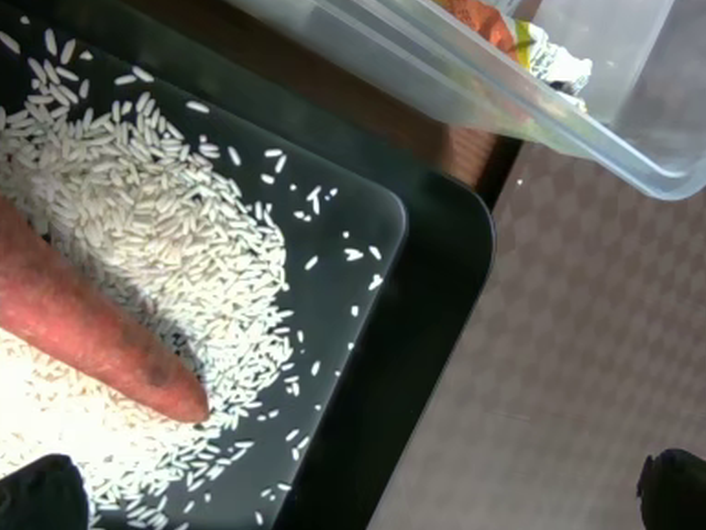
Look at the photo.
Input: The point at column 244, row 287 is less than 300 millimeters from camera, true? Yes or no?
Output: yes
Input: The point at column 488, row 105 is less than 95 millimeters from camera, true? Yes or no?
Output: no
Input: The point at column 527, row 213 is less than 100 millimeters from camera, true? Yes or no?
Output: no
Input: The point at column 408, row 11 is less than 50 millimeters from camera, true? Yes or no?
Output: no
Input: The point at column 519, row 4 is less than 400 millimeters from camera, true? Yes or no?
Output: yes
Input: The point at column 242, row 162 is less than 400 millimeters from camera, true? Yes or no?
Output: yes
